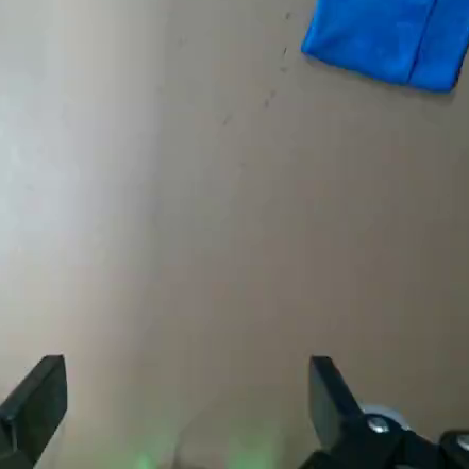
I'd like the distance from the camera to the blue dishcloth. Give it in millimeters.
434 millimeters
What move in the plane normal to the approach direction makes the tool tip face the blue dishcloth head-on? Give it in millimeters.
right: 201 millimeters, up: 227 millimeters
